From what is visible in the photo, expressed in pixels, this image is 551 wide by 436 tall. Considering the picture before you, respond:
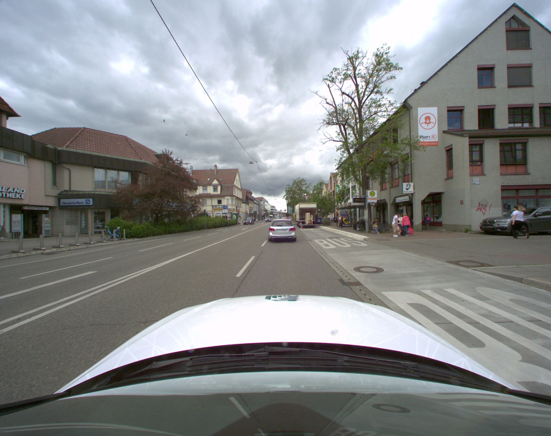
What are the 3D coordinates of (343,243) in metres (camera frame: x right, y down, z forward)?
(3.59, 1.44, 11.50)

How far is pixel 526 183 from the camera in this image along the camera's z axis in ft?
47.5

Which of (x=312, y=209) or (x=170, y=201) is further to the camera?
(x=312, y=209)

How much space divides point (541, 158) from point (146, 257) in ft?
82.3

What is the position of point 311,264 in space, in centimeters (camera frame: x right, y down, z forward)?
(105, 154, 671)

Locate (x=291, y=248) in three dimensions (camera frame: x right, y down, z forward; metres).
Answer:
(0.63, 1.56, 10.37)

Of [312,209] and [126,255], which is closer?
[126,255]

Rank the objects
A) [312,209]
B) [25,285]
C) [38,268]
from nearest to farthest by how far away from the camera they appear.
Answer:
1. [25,285]
2. [38,268]
3. [312,209]

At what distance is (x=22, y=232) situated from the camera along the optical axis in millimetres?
17374

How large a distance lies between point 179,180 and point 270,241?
12600mm

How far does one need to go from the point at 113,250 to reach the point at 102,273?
21.8 ft

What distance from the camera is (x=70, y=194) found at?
19423 millimetres

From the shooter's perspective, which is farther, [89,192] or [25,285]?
[89,192]

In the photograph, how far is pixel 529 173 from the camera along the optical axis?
1442 cm

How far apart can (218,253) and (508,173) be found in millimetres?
20283

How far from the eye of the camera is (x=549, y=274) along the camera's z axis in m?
4.33

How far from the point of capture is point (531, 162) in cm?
1448

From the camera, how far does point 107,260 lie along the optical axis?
311 inches

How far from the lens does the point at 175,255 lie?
837 centimetres

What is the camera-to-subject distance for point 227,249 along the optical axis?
10.0m

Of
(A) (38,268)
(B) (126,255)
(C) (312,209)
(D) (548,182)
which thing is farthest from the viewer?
(C) (312,209)

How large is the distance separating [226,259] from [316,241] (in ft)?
22.1

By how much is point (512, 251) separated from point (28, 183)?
30285mm
